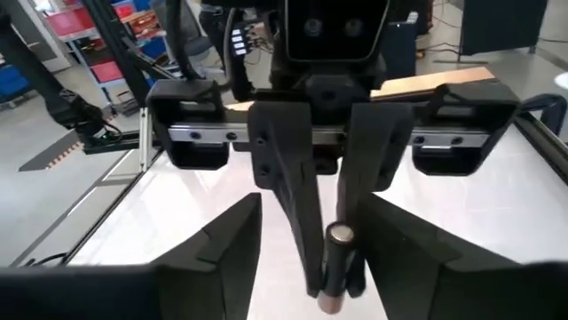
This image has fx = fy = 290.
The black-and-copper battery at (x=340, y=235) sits 19mm from the gripper's fingertips.
